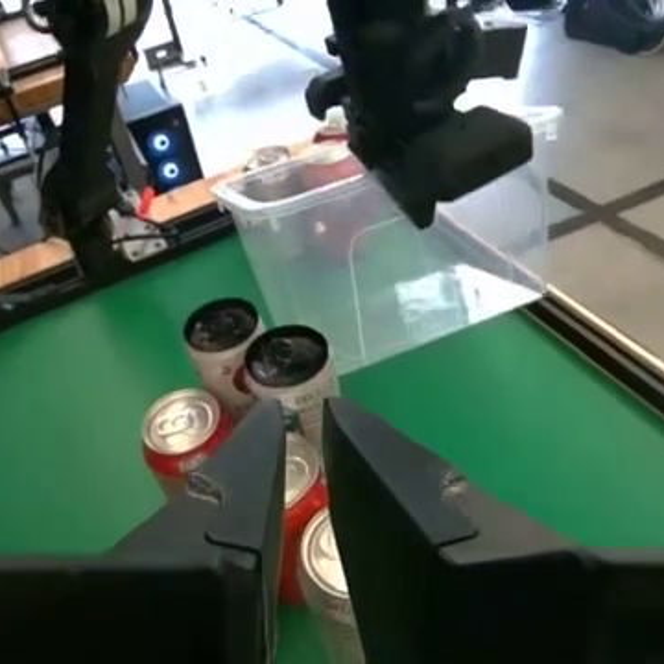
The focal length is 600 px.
Q: What's the approach-axis offset to the silver-white soda can at 292,377 from the fingertips?
A: 9.1 inches
